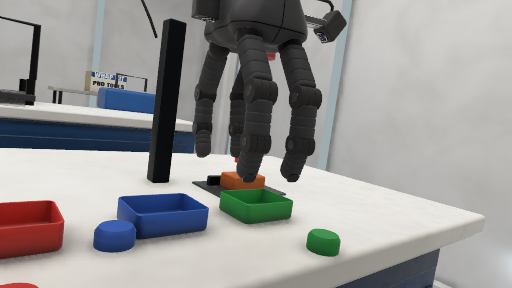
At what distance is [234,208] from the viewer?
56.2 cm

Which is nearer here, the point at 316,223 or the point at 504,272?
the point at 316,223

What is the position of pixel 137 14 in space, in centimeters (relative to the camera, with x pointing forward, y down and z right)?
(378.4, -149.3, -136.6)

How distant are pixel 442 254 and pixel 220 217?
6.365ft

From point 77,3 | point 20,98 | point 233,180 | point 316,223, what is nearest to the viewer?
point 316,223

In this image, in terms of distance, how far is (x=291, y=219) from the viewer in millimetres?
604

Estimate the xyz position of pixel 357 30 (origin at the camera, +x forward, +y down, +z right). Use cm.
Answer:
(252.9, -87.4, 78.2)

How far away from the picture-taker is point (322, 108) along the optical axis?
9.048ft

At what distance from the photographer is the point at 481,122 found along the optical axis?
1866 millimetres

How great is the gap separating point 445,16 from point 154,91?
315.5 centimetres

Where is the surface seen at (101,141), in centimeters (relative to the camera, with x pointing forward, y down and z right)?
(157.7, -1.2, -74.2)

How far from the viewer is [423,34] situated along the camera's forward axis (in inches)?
84.26

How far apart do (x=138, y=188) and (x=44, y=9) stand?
136.23 inches

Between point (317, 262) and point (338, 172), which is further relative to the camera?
point (338, 172)

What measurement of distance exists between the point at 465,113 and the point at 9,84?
150.62 inches

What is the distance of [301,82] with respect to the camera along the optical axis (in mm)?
233

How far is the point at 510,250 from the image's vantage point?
5.701 ft

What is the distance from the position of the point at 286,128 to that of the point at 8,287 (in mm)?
2874

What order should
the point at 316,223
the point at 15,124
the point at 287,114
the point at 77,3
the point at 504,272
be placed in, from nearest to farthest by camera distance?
the point at 316,223 → the point at 15,124 → the point at 504,272 → the point at 287,114 → the point at 77,3

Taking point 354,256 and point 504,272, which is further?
point 504,272

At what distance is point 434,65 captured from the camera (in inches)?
81.82

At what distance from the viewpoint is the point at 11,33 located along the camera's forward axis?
310.6 centimetres

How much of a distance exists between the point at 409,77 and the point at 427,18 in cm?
38.3
